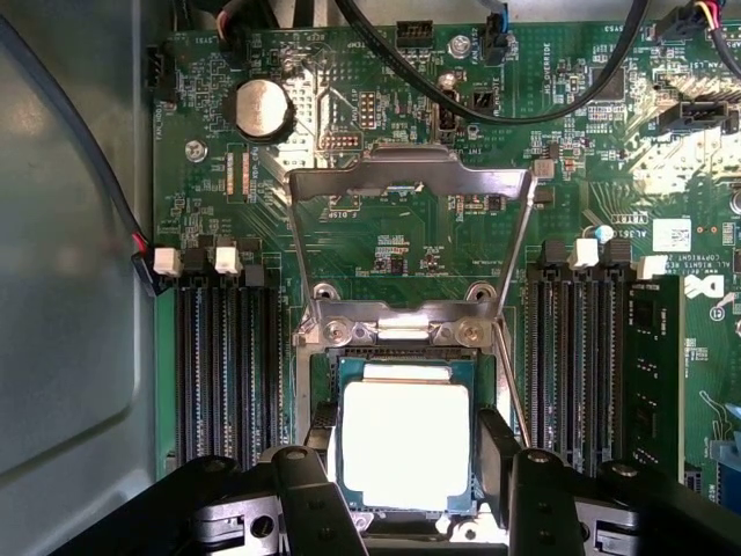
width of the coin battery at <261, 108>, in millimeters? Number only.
21
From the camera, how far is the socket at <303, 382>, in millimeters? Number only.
162
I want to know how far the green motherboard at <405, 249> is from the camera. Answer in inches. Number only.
6.4
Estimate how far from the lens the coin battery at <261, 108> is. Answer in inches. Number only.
6.2
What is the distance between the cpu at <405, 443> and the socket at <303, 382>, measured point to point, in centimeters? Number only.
4.1
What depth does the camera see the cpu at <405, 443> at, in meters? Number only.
0.154
